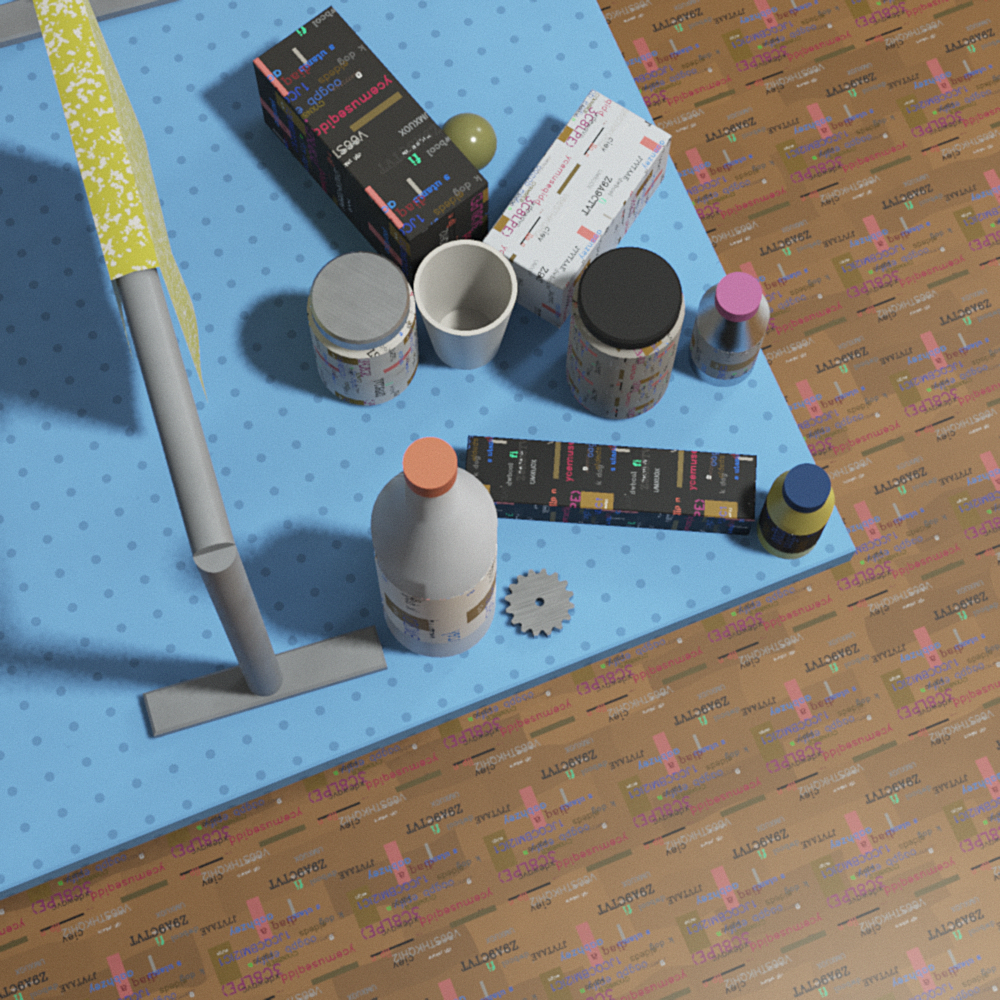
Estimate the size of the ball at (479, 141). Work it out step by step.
Actual size ≈ 4.0 cm
Endpoints: (456, 115), (493, 157)
Size in pixels = √((493 − 456)² + (157 − 115)²) = 56 px
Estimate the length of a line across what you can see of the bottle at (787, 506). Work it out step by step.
Actual size ≈ 4.3 cm
Endpoints: (766, 497), (826, 524)
Size in pixels = √((826 − 766)² + (524 − 497)²) = 66 px
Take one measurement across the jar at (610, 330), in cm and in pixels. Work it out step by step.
Actual size ≈ 7.1 cm
Endpoints: (570, 322), (677, 343)
Size in pixels = √((677 − 570)² + (343 − 322)²) = 109 px
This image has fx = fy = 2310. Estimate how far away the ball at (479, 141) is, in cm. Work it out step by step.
Depth = focal length × actual size / size in pixels = 2310 × 4.0 / 56 = 165.0 cm
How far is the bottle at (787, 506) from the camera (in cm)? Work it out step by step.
Depth = focal length × actual size / size in pixels = 2310 × 4.3 / 66 = 150.5 cm
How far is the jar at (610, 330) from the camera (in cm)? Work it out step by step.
Depth = focal length × actual size / size in pixels = 2310 × 7.1 / 109 = 150.5 cm
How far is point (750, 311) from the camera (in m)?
1.50
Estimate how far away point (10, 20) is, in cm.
167.6
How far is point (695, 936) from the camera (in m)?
2.42
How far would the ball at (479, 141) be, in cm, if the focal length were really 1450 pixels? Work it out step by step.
Depth = focal length × actual size / size in pixels = 1450 × 4.0 / 56 = 103.6 cm
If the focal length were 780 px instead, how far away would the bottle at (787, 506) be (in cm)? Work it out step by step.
Depth = focal length × actual size / size in pixels = 780 × 4.3 / 66 = 50.8 cm
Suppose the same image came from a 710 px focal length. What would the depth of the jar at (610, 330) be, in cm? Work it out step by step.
Depth = focal length × actual size / size in pixels = 710 × 7.1 / 109 = 46.2 cm
